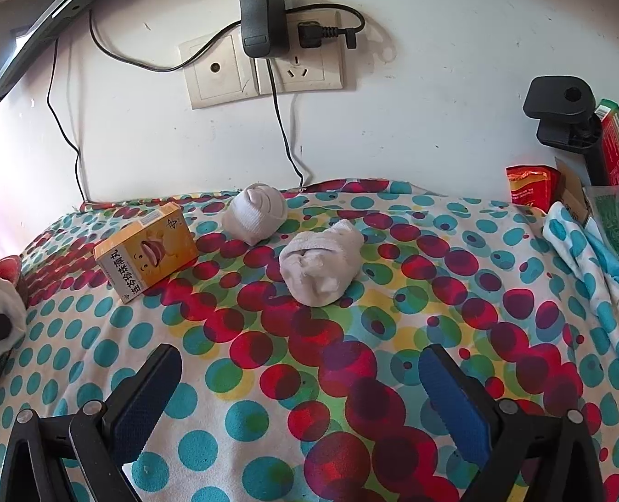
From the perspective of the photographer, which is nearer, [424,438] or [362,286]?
[424,438]

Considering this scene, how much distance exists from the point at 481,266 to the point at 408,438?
0.486 ft

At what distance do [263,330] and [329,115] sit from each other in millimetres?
216

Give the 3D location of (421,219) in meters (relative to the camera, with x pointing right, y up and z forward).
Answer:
(0.107, 0.031, 0.255)

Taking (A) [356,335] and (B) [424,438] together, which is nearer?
(B) [424,438]

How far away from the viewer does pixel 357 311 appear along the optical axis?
17.2 cm

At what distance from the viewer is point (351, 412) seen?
0.120 m

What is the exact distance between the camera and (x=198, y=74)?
0.801 feet

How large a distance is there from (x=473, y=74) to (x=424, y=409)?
0.288 metres

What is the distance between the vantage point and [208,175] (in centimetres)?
33.4

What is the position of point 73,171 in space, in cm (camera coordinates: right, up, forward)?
(-41.5, 14.9, 35.7)

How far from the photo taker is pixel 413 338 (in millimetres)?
158

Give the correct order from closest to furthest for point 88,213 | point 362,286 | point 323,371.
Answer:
point 323,371
point 362,286
point 88,213

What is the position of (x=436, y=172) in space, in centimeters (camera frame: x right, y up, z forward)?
(13.9, 8.8, 28.1)

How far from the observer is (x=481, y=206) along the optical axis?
0.266 meters

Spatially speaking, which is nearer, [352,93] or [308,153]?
[352,93]

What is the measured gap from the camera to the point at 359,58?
0.728 ft

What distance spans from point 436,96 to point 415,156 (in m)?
0.070

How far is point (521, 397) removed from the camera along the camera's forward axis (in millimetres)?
111

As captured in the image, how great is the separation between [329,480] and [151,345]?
0.483ft

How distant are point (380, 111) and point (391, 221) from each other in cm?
11.3

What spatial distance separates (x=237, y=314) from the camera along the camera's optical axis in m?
0.189

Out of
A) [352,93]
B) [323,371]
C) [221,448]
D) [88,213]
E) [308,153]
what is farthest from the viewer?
[88,213]
